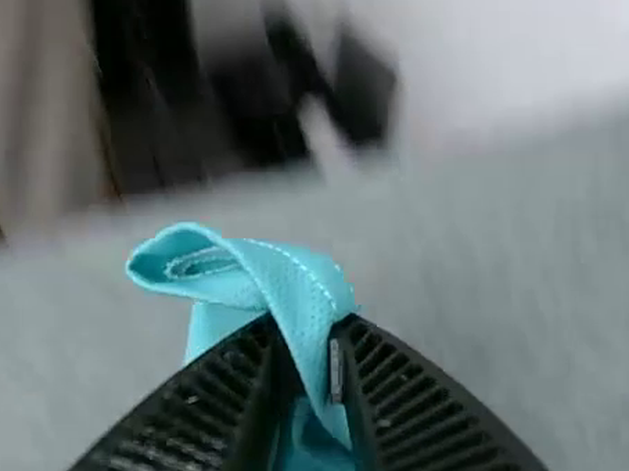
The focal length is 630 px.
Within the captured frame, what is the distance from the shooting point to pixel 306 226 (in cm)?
54.0

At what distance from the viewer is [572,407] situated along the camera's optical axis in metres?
0.414

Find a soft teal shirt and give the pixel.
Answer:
[243, 276]

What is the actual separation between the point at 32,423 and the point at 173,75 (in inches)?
46.80

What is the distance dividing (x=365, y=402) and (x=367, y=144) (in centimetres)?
119.9

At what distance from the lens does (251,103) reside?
1.407m

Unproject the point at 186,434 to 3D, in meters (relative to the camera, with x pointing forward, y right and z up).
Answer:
(0.093, -0.018, -0.029)

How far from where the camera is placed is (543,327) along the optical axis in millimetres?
455

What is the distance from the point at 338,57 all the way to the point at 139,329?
0.893 metres

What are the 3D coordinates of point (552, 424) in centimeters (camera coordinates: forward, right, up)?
(40.8, 15.3, -12.1)

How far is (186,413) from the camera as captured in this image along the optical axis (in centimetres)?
9.7

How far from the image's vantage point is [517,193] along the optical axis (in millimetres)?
540

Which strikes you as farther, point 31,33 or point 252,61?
point 252,61

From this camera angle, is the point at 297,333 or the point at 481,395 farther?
the point at 481,395

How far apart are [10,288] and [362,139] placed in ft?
2.821

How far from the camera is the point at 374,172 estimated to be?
0.575m

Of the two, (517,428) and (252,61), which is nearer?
(517,428)

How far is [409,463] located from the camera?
0.087 metres
